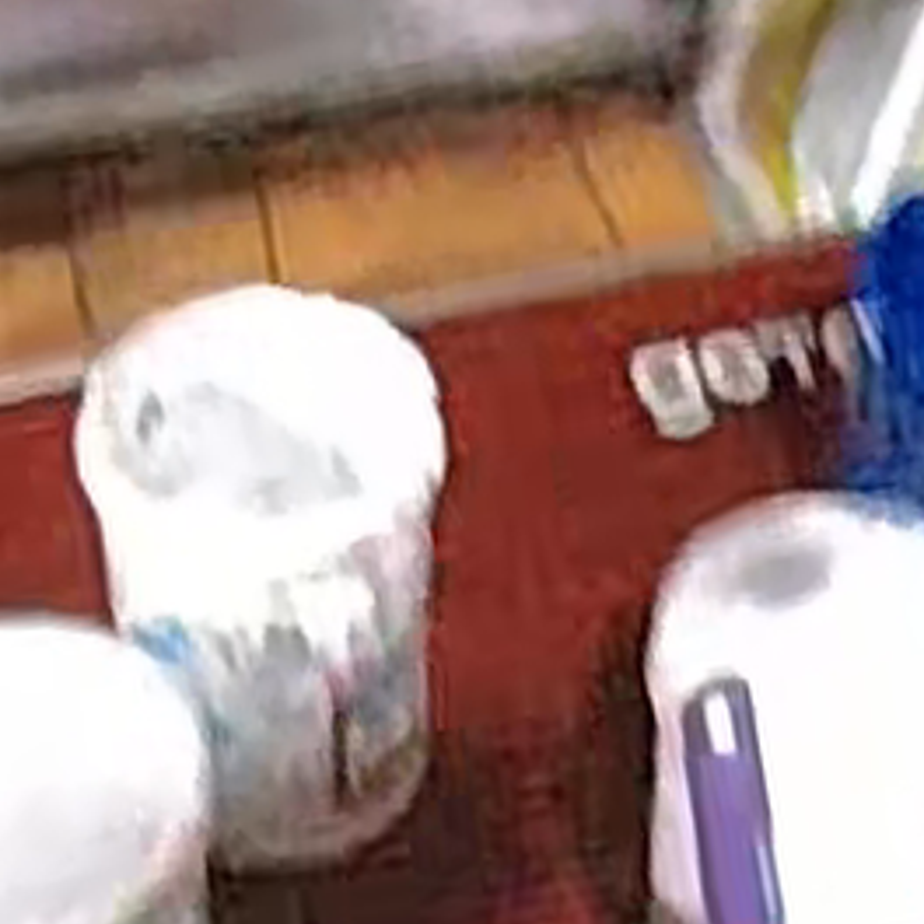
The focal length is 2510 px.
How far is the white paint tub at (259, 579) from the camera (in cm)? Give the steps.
Edges: (204, 295), (347, 859)
True size ≈ 16.7 cm
Size in the image = √((347 − 204)² + (859 − 295)²) = 582 px
Depth = focal length × true size / size in the image = 2510 × 16.7 / 582 = 72.0 cm
